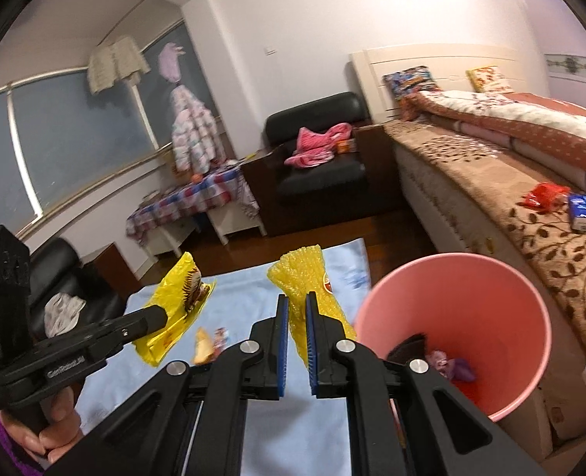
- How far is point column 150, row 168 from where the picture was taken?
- Close to 2.169m.
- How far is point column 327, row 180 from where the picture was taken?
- Close to 1.357m.
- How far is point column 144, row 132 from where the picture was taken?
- Close to 2.092m.
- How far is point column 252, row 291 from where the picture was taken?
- Close to 0.402m.
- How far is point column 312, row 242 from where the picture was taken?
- Close to 1.439m.
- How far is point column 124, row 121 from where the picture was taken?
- Close to 1.815m.
